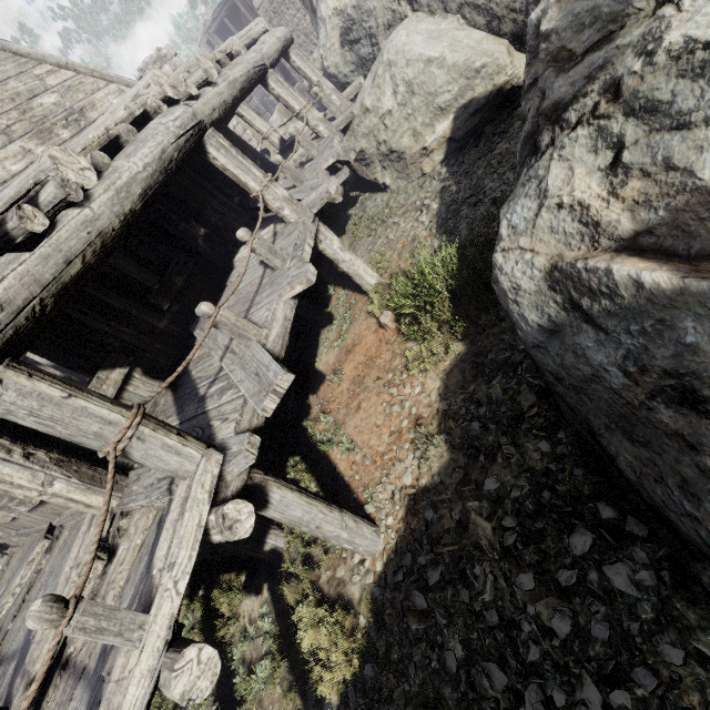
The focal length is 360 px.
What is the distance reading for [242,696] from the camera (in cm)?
489

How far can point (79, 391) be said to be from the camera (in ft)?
9.61

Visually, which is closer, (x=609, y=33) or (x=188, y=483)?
(x=609, y=33)

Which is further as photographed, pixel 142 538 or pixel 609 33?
pixel 142 538

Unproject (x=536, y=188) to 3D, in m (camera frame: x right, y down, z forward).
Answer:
(1.56, -1.43, 3.04)

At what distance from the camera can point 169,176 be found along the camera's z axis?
181 inches

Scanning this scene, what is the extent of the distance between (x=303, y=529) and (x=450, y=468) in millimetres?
1865

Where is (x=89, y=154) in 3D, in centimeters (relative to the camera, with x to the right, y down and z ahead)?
(-299, -225, 400)

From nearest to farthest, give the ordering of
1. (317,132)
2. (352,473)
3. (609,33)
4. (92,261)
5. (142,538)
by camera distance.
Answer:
(609,33) < (92,261) < (142,538) < (352,473) < (317,132)

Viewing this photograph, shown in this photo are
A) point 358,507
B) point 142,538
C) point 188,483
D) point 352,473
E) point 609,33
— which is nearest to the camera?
point 609,33

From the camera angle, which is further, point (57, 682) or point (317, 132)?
point (317, 132)

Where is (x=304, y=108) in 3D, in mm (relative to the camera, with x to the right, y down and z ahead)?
(-1219, -5959, 8570)

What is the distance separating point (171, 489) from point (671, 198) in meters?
4.69

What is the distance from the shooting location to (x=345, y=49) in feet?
33.1

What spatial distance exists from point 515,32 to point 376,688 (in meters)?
10.4

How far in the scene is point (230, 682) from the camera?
516cm

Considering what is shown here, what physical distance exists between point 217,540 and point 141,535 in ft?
4.77

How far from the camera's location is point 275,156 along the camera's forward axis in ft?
22.1

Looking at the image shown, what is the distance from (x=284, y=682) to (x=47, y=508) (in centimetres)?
407

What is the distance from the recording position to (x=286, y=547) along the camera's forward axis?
5570 mm

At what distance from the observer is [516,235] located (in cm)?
323

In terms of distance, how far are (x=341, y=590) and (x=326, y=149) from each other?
27.3 feet

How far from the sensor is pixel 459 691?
10.4 ft
